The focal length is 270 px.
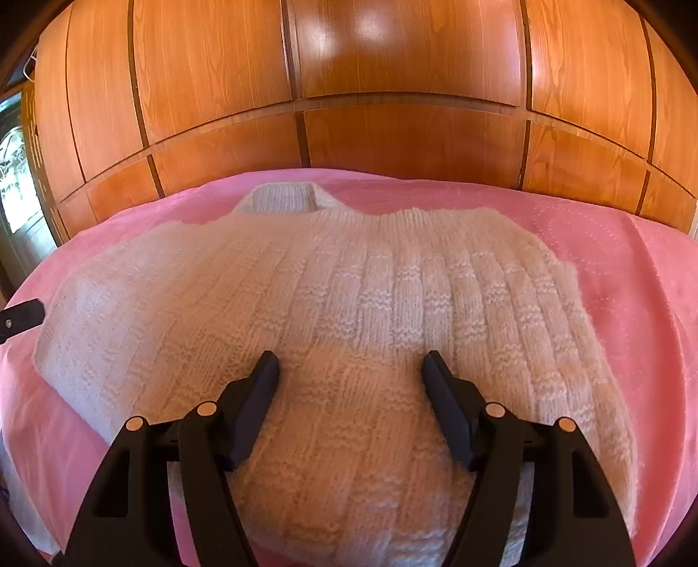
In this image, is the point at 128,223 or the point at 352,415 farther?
the point at 128,223

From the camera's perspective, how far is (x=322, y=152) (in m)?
0.447

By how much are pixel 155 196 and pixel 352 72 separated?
557mm

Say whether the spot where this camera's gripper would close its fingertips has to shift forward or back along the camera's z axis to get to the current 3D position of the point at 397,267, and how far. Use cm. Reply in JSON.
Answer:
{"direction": "forward", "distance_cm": 5.2}

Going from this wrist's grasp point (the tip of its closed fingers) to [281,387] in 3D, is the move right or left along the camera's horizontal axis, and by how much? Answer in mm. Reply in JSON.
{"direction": "left", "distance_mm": 32}

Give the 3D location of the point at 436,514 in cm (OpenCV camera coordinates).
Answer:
(3.2, 8.0, 7.2)

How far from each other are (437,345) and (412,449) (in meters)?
0.056

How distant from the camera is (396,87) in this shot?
0.348 meters

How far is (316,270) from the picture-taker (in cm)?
18.4

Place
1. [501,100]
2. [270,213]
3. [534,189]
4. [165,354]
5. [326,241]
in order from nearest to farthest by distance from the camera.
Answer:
1. [165,354]
2. [326,241]
3. [270,213]
4. [501,100]
5. [534,189]

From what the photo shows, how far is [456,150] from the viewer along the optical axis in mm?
404

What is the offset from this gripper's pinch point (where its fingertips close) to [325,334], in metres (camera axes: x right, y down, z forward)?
(-0.013, -0.016, 0.013)

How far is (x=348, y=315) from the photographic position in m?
0.152

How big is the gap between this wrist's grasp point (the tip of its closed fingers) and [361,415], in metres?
0.026

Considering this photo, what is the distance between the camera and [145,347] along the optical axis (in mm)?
130

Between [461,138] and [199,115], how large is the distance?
51.2 cm

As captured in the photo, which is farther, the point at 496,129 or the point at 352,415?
the point at 496,129

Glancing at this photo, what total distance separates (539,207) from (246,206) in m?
0.394

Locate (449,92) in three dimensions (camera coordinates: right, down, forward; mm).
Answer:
(167, -334, 334)

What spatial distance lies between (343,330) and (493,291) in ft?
0.305

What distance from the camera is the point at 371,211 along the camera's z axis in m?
0.315

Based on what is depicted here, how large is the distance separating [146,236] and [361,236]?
0.249 meters

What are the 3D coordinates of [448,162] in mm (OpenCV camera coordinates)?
(178, -236, 423)

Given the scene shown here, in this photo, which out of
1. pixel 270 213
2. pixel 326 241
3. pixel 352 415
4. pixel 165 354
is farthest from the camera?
pixel 270 213

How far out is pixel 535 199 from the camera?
33.3cm

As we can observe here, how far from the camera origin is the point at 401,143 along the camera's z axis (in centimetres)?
41.6
